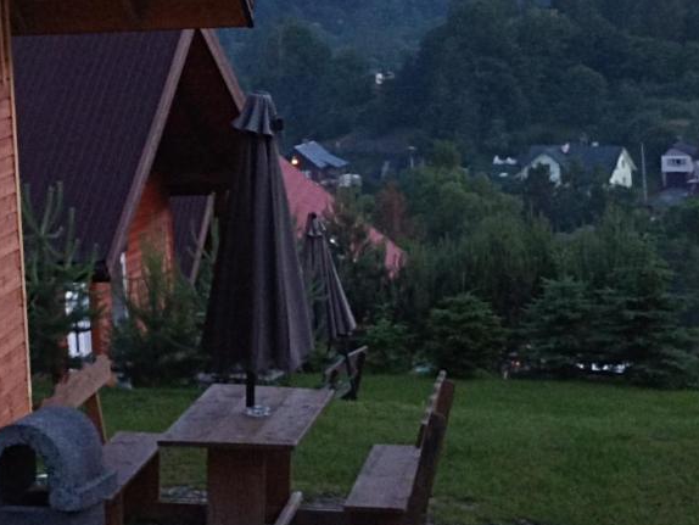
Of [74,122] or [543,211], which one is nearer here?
[74,122]

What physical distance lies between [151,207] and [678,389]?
19.9 feet

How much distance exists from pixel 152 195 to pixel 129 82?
2350mm

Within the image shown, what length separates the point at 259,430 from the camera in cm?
774

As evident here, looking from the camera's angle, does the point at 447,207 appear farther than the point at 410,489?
Yes

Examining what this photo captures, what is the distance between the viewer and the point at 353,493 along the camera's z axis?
7509 millimetres

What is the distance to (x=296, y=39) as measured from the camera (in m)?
70.3

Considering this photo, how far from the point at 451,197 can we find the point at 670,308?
26170 millimetres

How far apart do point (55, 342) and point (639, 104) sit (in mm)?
68588

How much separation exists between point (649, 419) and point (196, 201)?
796 centimetres

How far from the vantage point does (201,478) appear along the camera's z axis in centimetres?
979

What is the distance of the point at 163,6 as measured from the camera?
341 inches

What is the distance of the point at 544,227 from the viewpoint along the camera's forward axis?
21.2 m

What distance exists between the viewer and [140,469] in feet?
27.0

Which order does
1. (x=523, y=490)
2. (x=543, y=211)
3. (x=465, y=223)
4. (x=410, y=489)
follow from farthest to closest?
(x=543, y=211) > (x=465, y=223) > (x=523, y=490) > (x=410, y=489)

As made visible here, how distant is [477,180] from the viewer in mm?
47737

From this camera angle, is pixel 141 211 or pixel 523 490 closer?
pixel 523 490

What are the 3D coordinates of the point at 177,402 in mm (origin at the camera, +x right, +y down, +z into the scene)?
(-1416, 1151, 12914)

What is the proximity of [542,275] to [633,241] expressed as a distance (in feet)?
5.54

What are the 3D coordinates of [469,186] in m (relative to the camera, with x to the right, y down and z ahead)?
(3.64, -2.30, 47.95)

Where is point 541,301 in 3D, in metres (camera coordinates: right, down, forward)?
(2.22, 0.45, 18.35)

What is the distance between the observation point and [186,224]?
740 inches

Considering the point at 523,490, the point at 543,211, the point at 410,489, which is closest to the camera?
the point at 410,489
